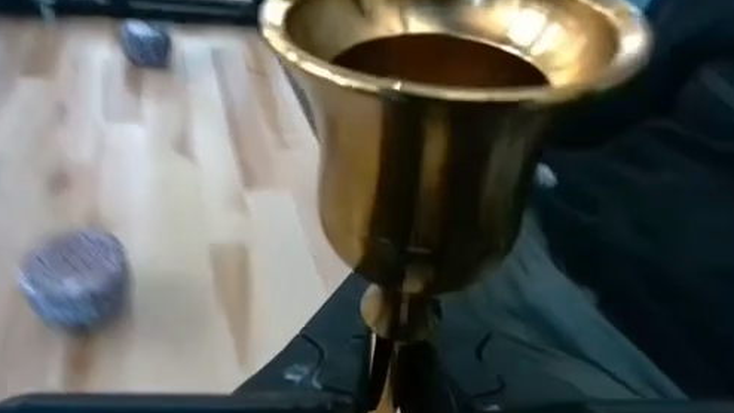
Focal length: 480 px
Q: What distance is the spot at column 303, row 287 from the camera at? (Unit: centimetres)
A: That's 38 cm.
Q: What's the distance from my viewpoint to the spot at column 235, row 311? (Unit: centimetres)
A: Roughly 35 cm.
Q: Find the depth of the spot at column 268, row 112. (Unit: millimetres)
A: It's roughly 595 mm from the lens.
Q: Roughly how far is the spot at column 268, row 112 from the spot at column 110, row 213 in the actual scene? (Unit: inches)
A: roughly 10 in
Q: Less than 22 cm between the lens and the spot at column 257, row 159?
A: No
